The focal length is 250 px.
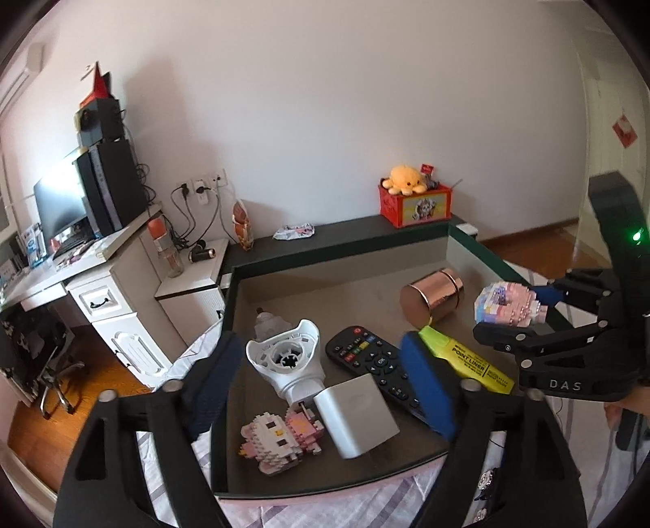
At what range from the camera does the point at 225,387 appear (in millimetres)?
86

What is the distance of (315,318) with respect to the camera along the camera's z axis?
264mm

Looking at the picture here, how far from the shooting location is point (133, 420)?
0.179 ft

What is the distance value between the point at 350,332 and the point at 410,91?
1.29m

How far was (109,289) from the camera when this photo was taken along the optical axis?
64.1 centimetres

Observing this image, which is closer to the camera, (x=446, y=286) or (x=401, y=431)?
(x=401, y=431)

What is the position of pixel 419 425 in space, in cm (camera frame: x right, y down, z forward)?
(7.1, 11.3, 14.2)

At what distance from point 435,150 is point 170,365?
1.69m

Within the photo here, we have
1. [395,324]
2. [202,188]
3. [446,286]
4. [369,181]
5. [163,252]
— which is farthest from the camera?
[369,181]

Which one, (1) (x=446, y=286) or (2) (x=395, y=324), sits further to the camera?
(2) (x=395, y=324)

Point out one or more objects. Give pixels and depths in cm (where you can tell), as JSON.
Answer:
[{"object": "white plug adapter", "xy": [356, 414], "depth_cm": 12.8}, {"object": "dark tray", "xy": [325, 485]}, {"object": "model", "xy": [506, 305], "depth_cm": 14.8}]

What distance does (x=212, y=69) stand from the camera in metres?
0.78

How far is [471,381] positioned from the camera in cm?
6.9

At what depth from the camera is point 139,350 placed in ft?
2.65

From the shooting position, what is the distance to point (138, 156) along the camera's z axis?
89.5 centimetres

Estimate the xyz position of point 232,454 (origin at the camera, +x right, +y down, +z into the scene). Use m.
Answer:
(-0.055, 0.119, 0.120)

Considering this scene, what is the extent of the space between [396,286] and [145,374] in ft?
3.90

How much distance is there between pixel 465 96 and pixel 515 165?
672 millimetres
